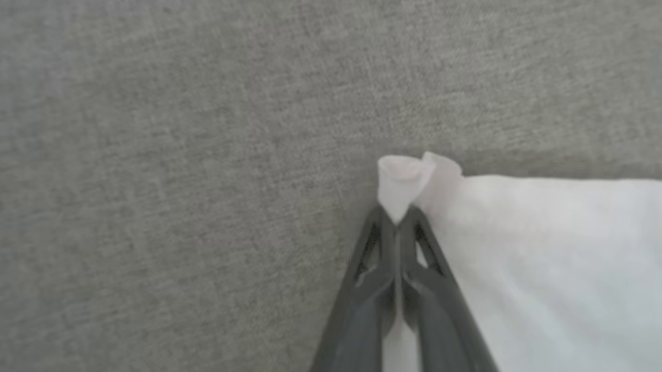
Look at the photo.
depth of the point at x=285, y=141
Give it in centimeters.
Approx. 9.9 centimeters

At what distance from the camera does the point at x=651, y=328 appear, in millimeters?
Approx. 93 millimeters

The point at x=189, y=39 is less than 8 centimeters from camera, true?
No

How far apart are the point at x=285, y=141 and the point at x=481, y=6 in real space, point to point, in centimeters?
Approx. 6.2 centimeters

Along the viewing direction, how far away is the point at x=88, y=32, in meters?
Approx. 0.101 meters

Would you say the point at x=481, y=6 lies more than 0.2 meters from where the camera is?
No

